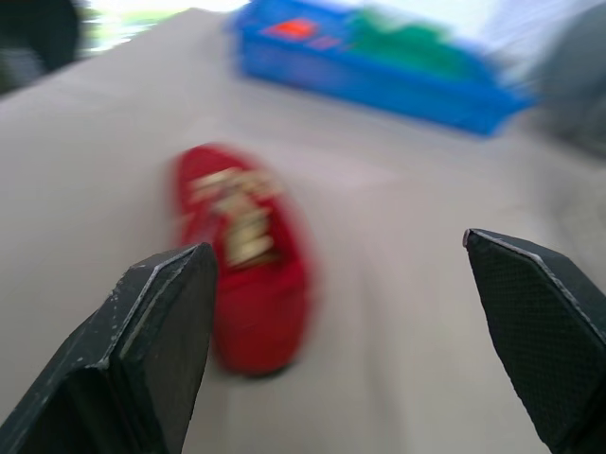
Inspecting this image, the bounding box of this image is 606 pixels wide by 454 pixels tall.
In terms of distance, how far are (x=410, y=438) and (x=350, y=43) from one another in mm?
424

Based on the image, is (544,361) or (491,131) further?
(491,131)

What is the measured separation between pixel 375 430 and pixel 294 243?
3.46 inches

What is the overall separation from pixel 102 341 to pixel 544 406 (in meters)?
0.079

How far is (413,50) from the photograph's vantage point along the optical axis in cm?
41.6

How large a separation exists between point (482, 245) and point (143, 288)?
0.077 m

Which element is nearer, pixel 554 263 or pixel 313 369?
pixel 554 263

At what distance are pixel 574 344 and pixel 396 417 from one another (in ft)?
0.379

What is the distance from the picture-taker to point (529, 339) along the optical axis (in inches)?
2.86

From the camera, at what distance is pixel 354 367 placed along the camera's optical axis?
0.176 m

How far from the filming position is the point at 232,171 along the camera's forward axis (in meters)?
0.206

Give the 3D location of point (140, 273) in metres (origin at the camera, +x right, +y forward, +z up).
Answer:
(-0.032, 0.071, -0.009)

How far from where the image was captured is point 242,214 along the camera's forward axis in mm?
182

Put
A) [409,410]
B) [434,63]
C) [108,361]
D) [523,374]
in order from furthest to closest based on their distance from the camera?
[434,63] > [409,410] > [523,374] > [108,361]

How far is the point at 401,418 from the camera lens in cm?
15.8

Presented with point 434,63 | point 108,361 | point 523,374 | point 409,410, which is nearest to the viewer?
point 108,361

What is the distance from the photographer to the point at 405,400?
6.48 inches

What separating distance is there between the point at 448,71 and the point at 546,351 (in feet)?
1.424

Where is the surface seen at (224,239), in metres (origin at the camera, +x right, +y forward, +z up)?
(-0.037, 0.170, -0.006)

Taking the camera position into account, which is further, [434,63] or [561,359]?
[434,63]

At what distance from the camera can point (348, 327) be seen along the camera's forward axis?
19.4 centimetres

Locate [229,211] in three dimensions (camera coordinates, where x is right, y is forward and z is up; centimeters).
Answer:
(-3.7, 18.1, 0.8)

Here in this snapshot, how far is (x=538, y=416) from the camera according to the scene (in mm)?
71
